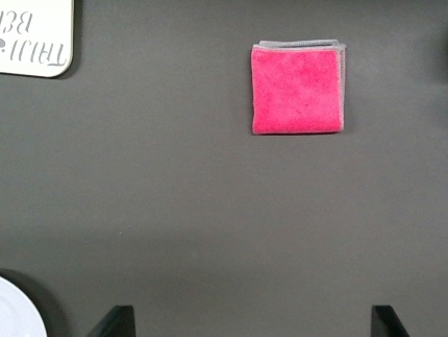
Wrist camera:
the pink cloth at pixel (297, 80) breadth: 11.8 cm
